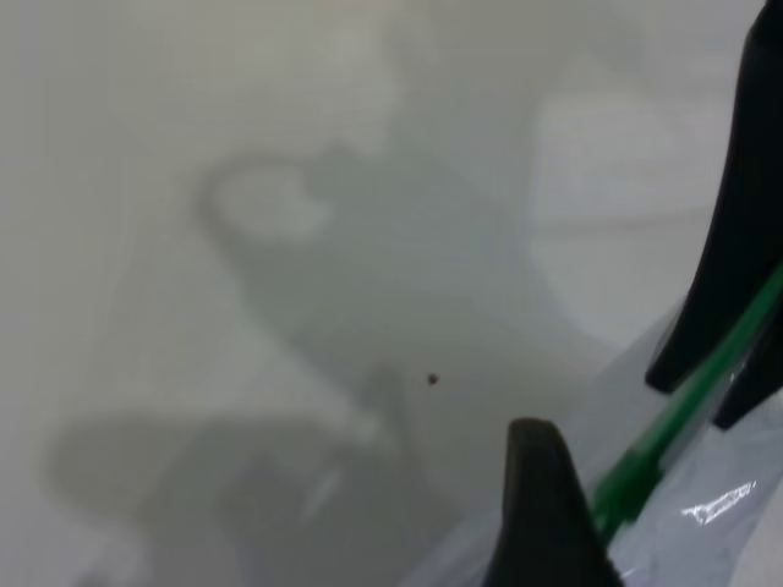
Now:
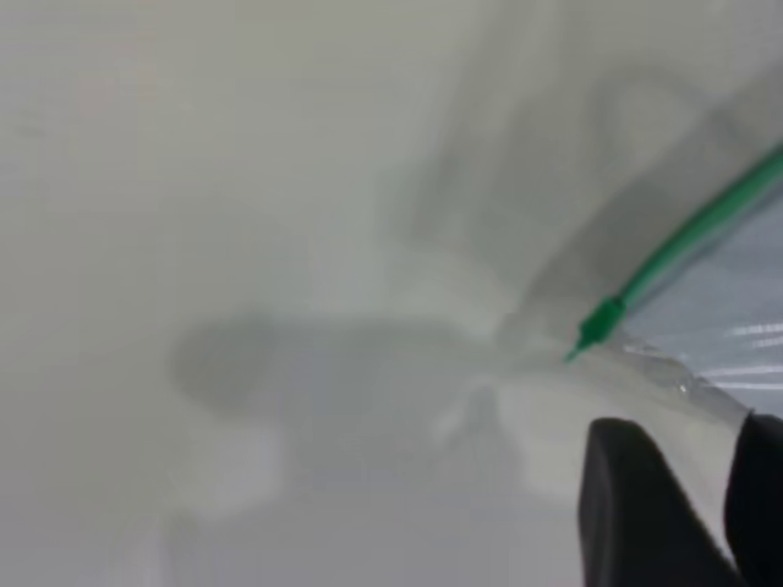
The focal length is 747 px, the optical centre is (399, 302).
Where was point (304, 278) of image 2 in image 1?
out of view
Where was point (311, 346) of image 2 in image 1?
out of view
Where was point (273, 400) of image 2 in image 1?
out of view
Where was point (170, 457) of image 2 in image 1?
out of view
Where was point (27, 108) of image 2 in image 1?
out of view
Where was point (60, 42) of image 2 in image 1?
out of view
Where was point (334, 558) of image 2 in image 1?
out of view
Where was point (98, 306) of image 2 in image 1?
out of view
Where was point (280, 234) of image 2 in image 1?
out of view
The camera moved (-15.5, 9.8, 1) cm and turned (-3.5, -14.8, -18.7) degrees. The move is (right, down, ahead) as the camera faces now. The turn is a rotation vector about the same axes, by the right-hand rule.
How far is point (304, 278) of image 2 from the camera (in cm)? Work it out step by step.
Same point in image 1: out of view, so can't triangulate
Estimated depth ≈ 26.1 cm
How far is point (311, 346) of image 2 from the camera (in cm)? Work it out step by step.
Same point in image 1: out of view, so can't triangulate
Estimated depth ≈ 25.8 cm
